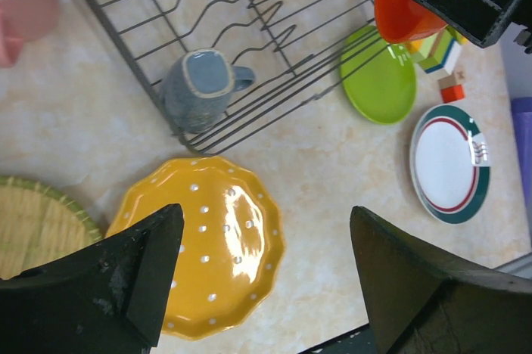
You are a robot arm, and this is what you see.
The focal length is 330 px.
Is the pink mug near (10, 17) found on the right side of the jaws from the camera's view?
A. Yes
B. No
B. No
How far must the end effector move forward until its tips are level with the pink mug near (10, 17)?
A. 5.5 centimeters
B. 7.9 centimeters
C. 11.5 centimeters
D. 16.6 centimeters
D. 16.6 centimeters
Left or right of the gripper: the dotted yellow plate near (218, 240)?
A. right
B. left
B. left
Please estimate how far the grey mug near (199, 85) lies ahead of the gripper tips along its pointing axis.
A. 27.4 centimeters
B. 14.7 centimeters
B. 14.7 centimeters
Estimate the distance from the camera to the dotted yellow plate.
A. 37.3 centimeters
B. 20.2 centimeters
A. 37.3 centimeters
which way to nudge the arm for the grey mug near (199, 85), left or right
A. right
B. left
B. left
